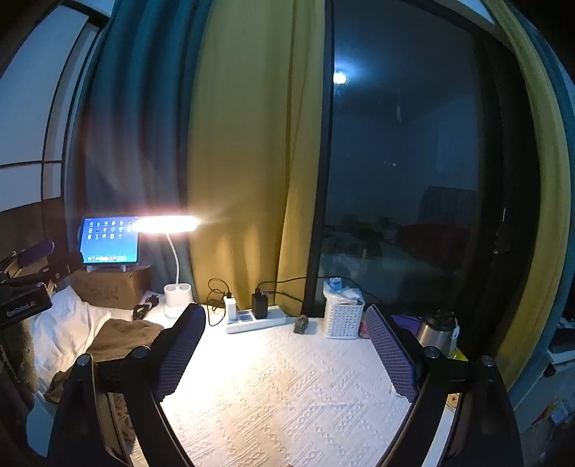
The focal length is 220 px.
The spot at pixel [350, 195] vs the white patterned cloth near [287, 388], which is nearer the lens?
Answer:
The white patterned cloth near [287, 388]
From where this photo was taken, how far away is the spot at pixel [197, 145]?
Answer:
50.2 cm
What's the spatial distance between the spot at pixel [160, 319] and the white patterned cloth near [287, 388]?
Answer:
42.7 cm
